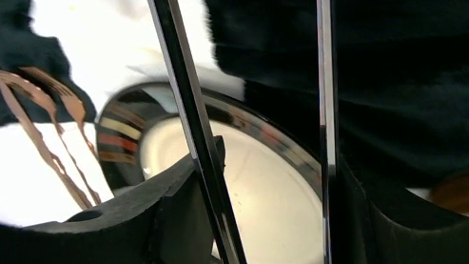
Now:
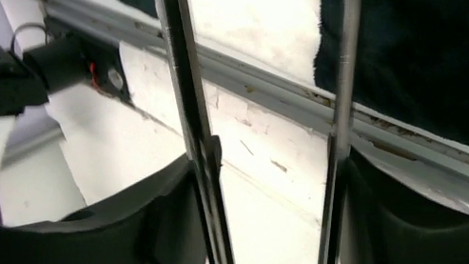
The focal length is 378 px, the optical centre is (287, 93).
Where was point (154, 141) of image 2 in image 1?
out of view
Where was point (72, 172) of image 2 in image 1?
out of view
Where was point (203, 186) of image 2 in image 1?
on the gripper
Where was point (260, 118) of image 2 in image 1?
out of view
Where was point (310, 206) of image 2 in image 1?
out of view
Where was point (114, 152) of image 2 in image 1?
out of view
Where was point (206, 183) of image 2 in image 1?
on the gripper
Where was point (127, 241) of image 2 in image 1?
on the gripper
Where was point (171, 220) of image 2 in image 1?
on the gripper
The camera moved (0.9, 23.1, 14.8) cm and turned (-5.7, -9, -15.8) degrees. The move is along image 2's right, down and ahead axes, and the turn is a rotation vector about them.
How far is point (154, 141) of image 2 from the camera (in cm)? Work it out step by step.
Match in image 1: out of view, so can't triangulate
Depth by eye: about 48.5 cm
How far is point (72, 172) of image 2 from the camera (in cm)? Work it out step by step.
Match in image 1: out of view, so can't triangulate
Depth by eye: about 83.1 cm
